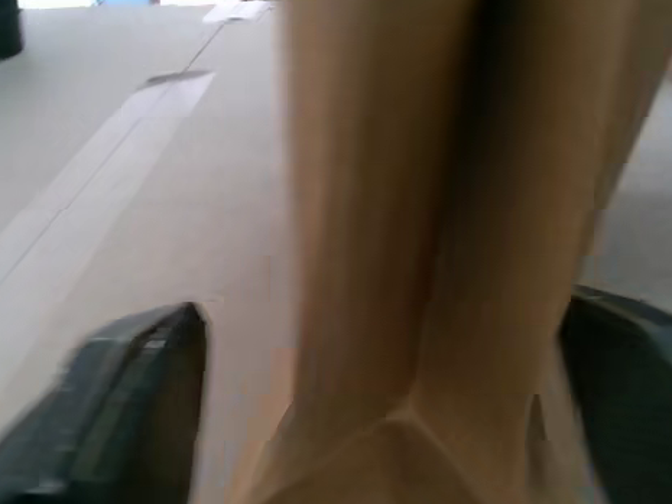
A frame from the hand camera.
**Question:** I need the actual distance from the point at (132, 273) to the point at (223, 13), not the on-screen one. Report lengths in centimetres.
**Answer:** Straight line: 46.1 centimetres.

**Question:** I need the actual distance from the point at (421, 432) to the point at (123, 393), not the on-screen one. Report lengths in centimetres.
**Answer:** Straight line: 5.6 centimetres.

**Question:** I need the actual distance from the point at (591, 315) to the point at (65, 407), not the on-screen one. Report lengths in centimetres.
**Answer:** Straight line: 6.8 centimetres.

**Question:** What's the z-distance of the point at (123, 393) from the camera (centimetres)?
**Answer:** 6.4 centimetres or so.

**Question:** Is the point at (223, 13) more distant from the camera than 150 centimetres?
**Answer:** No.

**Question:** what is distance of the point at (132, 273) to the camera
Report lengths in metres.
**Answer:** It's about 0.243 metres away.

